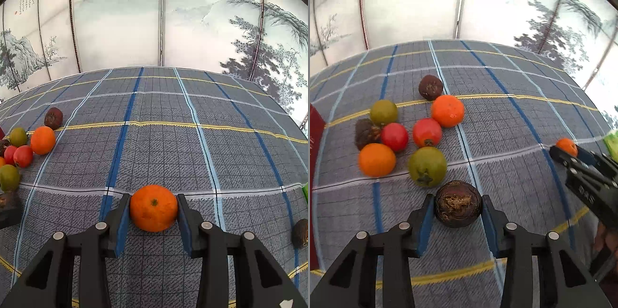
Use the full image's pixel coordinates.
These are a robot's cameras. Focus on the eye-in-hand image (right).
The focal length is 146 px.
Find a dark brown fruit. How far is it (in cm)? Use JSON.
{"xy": [457, 204], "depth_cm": 10.1}
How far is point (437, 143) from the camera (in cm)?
15.3
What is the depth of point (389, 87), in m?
0.21
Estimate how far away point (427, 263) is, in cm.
10.5
